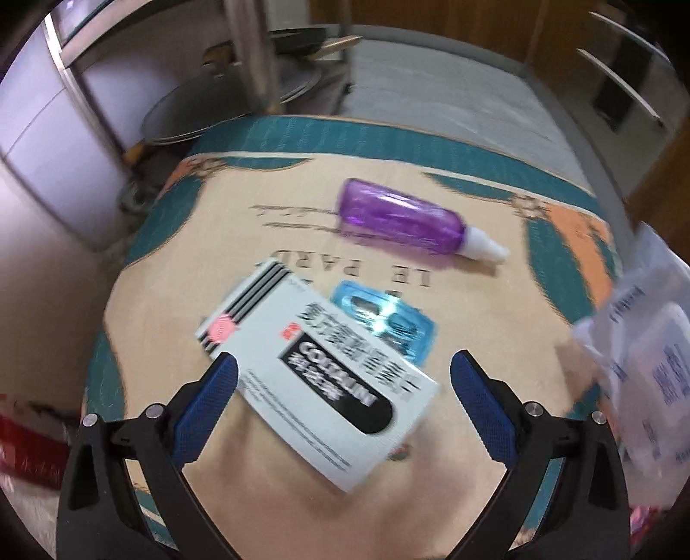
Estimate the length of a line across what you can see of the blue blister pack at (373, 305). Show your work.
Physical size ≈ 7.0 cm
Edge pixels: (342, 281), (430, 349)
Apparent size = √((430 - 342)² + (349 - 281)²) = 111 px
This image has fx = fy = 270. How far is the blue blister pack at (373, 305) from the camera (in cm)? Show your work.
Depth = focal length × physical size / apparent size = 270 × 7.0 / 111 = 17.0 cm
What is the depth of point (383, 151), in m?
0.224
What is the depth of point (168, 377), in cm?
14.9
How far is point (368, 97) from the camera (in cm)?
66.6
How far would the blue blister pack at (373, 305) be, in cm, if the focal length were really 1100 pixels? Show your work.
Depth = focal length × physical size / apparent size = 1100 × 7.0 / 111 = 69.4 cm
